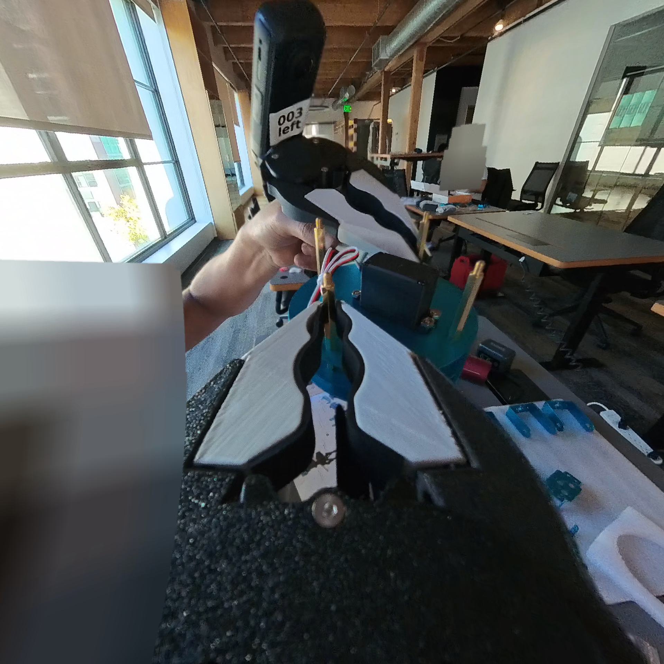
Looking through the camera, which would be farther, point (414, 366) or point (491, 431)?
point (414, 366)

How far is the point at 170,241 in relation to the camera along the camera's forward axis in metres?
3.60

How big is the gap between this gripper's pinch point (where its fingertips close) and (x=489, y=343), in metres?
0.69

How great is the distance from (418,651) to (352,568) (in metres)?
0.01

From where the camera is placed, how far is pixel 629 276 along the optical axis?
1.96m

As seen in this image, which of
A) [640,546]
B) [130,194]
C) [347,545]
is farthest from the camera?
[130,194]

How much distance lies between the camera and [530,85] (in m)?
4.58

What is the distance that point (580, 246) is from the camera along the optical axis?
1515 millimetres

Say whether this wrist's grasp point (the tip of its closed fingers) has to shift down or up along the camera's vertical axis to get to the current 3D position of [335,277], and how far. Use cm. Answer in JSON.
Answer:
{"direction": "up", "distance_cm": 2.6}

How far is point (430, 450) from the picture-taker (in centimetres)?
6.6

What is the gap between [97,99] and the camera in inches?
85.47

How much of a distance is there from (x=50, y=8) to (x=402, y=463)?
328.5 centimetres

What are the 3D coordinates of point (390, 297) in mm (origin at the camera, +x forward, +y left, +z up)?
(161, -34, 20)

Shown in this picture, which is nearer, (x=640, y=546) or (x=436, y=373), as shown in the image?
(x=436, y=373)

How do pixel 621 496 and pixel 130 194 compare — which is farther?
pixel 130 194

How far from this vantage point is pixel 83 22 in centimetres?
208.2

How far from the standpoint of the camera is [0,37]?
1467 mm

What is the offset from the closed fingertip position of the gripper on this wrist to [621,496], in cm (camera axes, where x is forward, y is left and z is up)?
(29.4, -46.5, -27.9)

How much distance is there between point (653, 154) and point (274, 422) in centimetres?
537.4

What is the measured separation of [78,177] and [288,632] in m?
3.31

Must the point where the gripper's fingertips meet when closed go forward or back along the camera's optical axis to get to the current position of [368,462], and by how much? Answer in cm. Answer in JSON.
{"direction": "back", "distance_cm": 8.2}

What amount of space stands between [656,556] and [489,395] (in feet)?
1.04

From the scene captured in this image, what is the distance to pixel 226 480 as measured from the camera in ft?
0.20

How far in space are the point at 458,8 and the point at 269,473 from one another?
6290 mm

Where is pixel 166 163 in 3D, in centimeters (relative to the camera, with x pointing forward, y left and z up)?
(379.6, 225.0, 230.2)

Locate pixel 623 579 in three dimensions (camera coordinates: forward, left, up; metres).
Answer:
(0.352, -0.368, -0.313)

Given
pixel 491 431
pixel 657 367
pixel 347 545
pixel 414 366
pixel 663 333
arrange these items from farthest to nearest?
pixel 663 333 → pixel 657 367 → pixel 414 366 → pixel 491 431 → pixel 347 545
